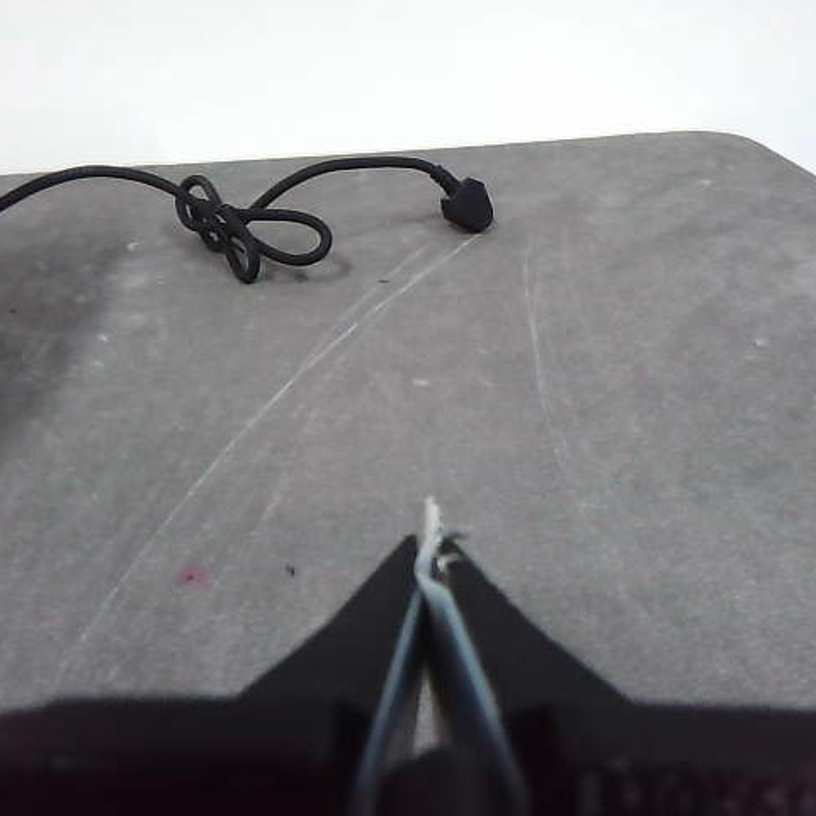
How broad is the plug, in centimetres? Digits only. 3.4
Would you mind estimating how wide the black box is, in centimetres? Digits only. Black box not found.
